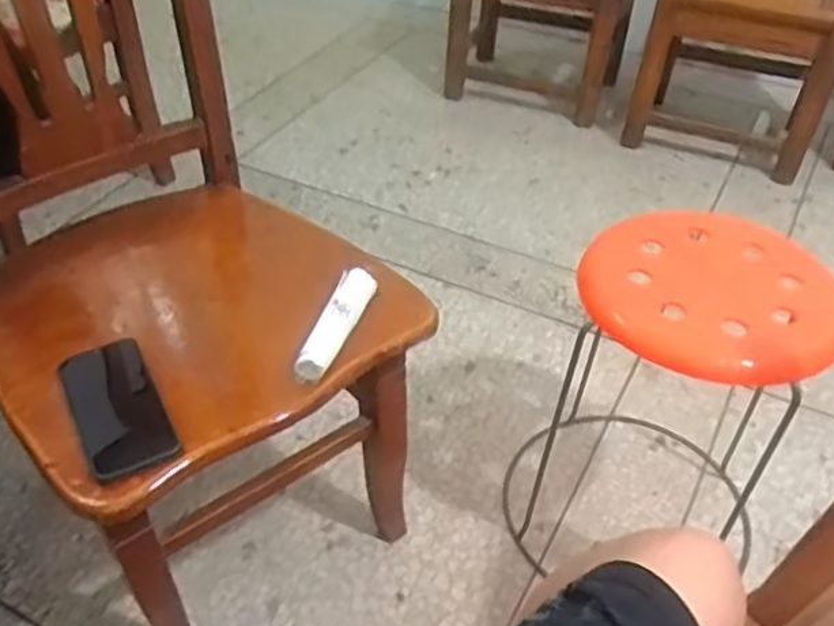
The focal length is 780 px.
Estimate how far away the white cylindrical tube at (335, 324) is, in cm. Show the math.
Opposite edges: (366, 270), (302, 381)
True size ≈ 12.6 cm
Size in the image = √((366 - 302)² + (381 - 270)²) = 128 px
Depth = focal length · true size / size in the image = 780 · 12.6 / 128 = 76.8 cm
